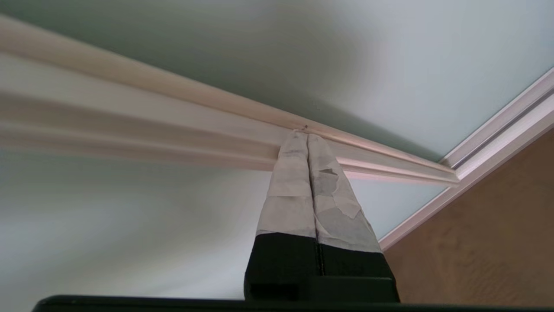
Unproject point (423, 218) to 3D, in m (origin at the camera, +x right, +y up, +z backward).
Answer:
(0.293, -0.124, -0.559)

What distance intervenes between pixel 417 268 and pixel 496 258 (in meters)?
0.13

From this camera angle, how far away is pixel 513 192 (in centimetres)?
48.2

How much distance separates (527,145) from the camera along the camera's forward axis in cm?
47.7

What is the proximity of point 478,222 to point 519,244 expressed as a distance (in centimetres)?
6.3

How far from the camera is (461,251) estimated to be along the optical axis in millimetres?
517

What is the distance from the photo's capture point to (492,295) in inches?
19.00

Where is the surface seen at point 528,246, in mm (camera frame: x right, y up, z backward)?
(420, -150, -462)

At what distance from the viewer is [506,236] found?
48.0 centimetres

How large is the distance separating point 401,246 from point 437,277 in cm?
8.3

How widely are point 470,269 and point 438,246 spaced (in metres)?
0.06

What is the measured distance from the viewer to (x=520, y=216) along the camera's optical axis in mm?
473

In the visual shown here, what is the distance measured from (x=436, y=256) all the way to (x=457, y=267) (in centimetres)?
3.8

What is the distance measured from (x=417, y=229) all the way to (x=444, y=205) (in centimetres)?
7.2

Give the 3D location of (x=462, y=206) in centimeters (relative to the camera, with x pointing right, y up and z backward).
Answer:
(35.1, -9.4, -52.5)

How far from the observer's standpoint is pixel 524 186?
0.47 meters

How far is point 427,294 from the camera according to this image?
0.54 metres

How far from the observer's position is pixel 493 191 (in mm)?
499
